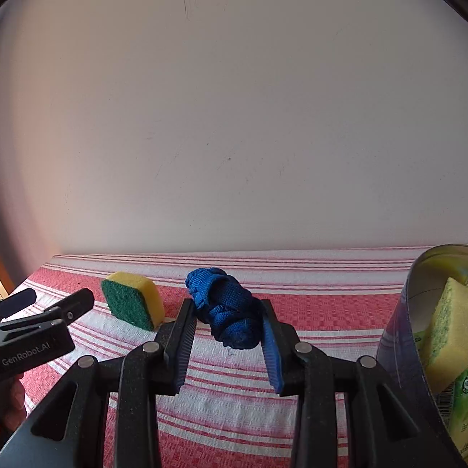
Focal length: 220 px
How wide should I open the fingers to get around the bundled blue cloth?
25 mm

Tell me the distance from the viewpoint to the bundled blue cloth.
102 mm

